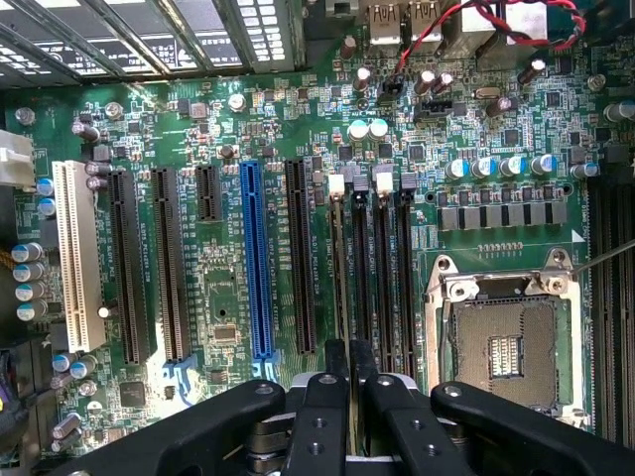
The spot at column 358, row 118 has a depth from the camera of 7.3 inches.
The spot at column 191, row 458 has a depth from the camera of 3.2 inches.
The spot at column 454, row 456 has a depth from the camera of 2.8 inches.
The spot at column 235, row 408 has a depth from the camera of 3.7 inches.
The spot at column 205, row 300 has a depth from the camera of 7.5 inches.
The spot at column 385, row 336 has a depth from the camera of 7.4 inches.
